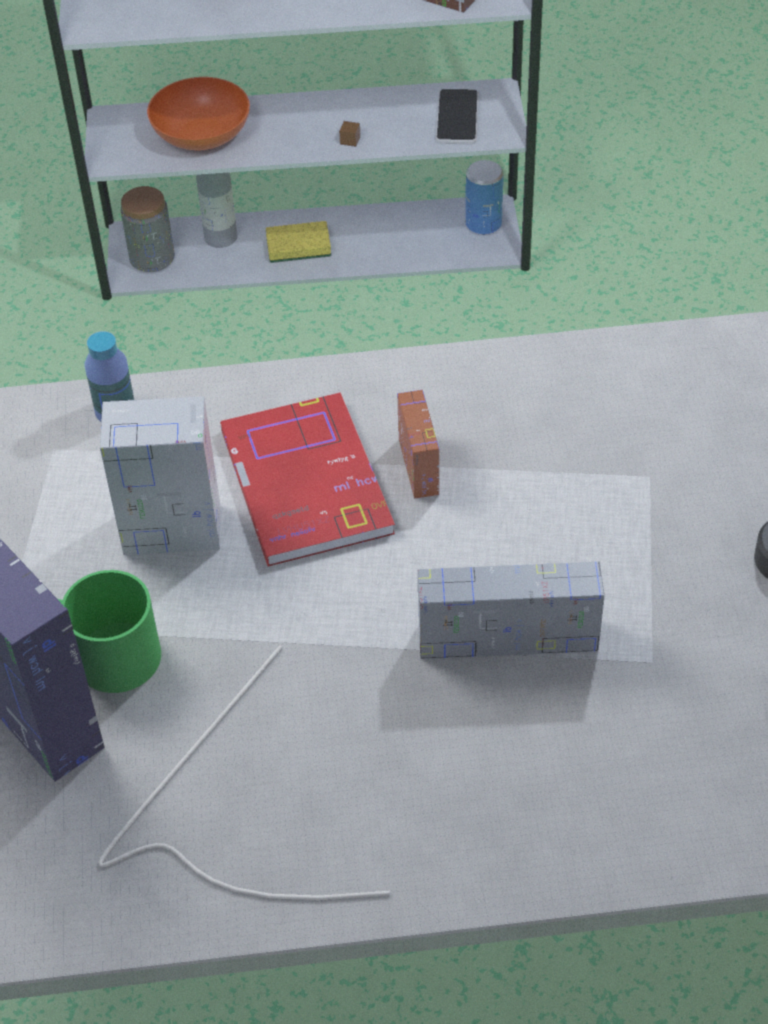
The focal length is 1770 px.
Q: is the camera less than 0.9 m away from the mug located at <112, 616>
Answer yes or no.
A: No.
Q: Looking at this photo, what's the depth of the box located at <510, 610> (meters)? No need to be exact. Number only.
A: 1.7
Q: What is the distance between the camera and the book located at <306, 479> (meters)? No need to be exact. Number only.
A: 1.8
Q: So how far away from us is point <65, 539> in this picture (meters)? No need to be exact. Number only.
A: 1.8
Q: Range to point <742, 727> (meters)? No need to be exact. Number only.
A: 1.6
